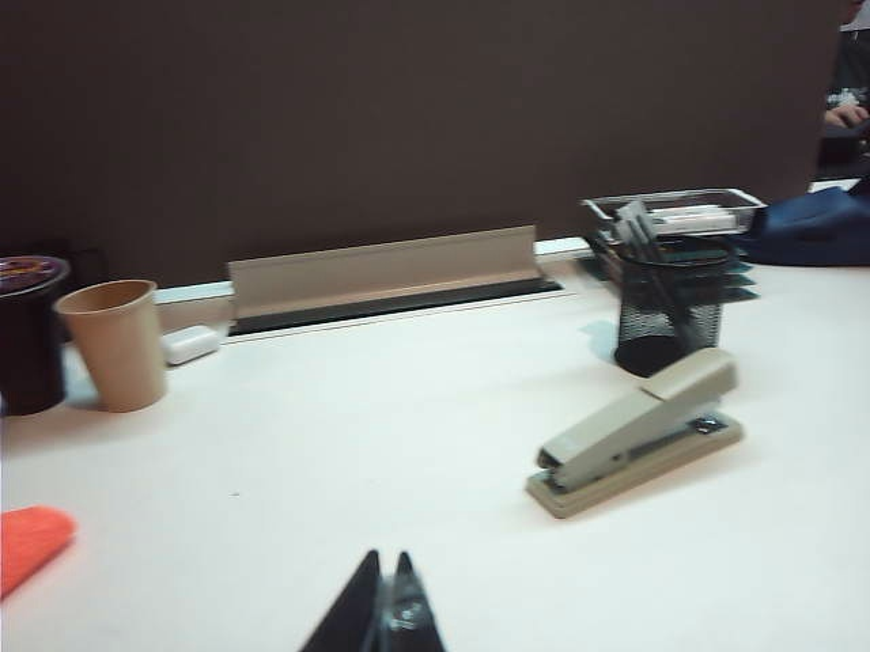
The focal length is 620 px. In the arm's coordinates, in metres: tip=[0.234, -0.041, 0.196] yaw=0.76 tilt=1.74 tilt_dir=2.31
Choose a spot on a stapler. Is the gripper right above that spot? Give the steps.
Stapler: at (640, 431)
Going straight down, the gripper lands: below the picture
Gap right in the picture ≈ 0.114 m
Gap up in the picture ≈ 0.262 m
Picture right, in the arm's axes = (cos(yaw), sin(yaw)) = (cos(0.76), sin(0.76)) = (0.725, 0.689)
Picture up, in the arm's axes = (-sin(yaw), cos(yaw)) = (-0.689, 0.725)
Move = gap right * picture right + gap up * picture up = 0.114 * (0.725, 0.689) + 0.262 * (-0.689, 0.725) = (-0.098, 0.268) m
New position = tip + move = (0.234, -0.041) + (-0.098, 0.268) = (0.136, 0.227) m
Distance to move = sqrt((-0.098)^2 + 0.268^2) = 0.285 m
Lined up (within 0.02 m)? 0.285 >= 0.02, so no
